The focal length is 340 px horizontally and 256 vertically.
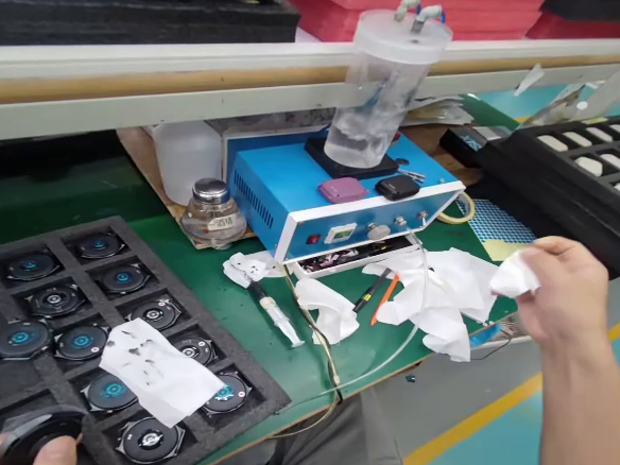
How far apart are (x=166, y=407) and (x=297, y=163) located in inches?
14.32

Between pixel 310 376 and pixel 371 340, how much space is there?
100 mm

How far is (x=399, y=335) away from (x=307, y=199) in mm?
250

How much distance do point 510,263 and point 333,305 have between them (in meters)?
0.194

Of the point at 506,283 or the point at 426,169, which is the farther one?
the point at 426,169

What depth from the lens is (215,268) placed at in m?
0.441

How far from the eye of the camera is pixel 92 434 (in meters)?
0.235

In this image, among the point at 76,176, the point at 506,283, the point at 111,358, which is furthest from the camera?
the point at 76,176

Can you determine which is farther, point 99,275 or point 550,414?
point 99,275

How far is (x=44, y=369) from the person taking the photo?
269 millimetres

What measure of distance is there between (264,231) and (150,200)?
0.197 meters

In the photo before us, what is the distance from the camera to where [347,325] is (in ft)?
1.293

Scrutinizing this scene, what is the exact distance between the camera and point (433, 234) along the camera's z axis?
1.972 feet

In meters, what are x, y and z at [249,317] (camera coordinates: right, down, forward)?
(-0.072, 0.133, 0.389)

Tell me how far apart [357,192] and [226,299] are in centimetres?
22.3

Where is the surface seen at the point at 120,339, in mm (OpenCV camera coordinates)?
(-184, 134, 302)

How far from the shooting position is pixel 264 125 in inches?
20.13

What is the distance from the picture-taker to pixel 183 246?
0.464 m

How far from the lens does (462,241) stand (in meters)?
0.596

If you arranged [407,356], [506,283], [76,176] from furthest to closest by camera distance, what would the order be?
[76,176] > [407,356] > [506,283]

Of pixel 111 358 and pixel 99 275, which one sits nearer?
pixel 111 358

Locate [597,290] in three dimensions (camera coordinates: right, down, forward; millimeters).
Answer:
(250, 68, 305)

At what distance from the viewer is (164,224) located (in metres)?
0.484
